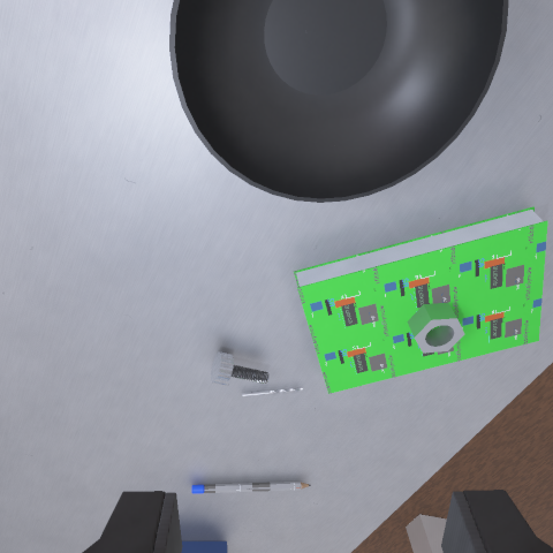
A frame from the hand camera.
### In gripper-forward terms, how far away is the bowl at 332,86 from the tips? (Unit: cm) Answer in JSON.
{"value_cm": 29.4}

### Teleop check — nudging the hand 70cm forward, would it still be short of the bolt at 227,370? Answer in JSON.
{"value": false}

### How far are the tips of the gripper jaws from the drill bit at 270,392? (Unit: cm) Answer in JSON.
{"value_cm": 42.4}

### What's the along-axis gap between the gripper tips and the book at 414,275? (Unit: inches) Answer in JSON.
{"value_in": 12.2}

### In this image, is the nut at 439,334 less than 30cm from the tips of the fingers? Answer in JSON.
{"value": false}

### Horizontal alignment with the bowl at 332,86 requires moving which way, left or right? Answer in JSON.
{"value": "right"}

